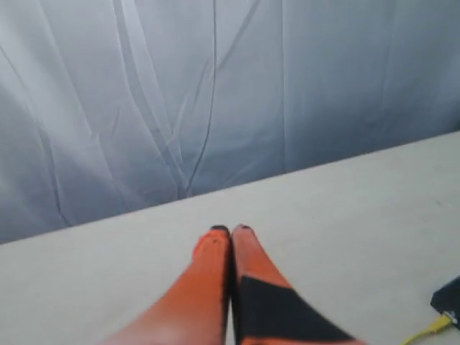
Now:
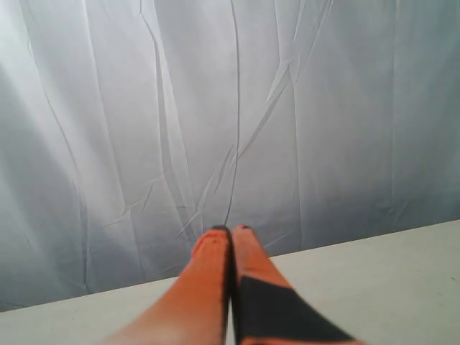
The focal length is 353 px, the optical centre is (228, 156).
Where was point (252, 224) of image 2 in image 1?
[233, 146]
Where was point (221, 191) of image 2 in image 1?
[198, 112]
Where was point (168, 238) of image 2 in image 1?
[144, 163]
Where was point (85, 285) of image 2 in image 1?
[60, 215]
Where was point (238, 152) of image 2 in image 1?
[217, 67]
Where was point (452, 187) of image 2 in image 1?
[445, 98]
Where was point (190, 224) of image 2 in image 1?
[167, 148]
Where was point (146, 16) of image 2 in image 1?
out of view
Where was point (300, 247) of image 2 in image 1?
[283, 165]
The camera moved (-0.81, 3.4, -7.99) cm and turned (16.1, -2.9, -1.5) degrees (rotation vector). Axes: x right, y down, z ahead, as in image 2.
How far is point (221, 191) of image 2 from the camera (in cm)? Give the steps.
Same point in image 1: (198, 112)
Lens distortion: small
With the camera's turn undone = (198, 112) rotated by (-16.1, 2.9, 1.5) degrees = (216, 211)
Disparity in y = 211 − 191 = 20 px
Pixels from centre = 211 − 156 = 55 px
Depth = (focal length × move down − pixels from centre × move ahead) / disparity = (353 × 3.4 − 55 × (-7.99)) / 20 = (1200.2 − (-439.45)) / 20 = 1639.65 / 20 = 82.0 cm
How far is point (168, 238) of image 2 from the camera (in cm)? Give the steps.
Same point in image 1: (144, 163)
Lens distortion: small
With the camera's turn undone = (144, 163) rotated by (-16.1, 2.9, 1.5) degrees = (158, 263)
Disparity in y = 263 − 238 = 25 px
Pixels from centre = 263 − 156 = 107 px
Depth = (focal length × move down − pixels from centre × move ahead) / disparity = (353 × 3.4 − 107 × (-7.99)) / 25 = (1200.2 − (-854.93)) / 25 = 2055.13 / 25 = 82.2 cm
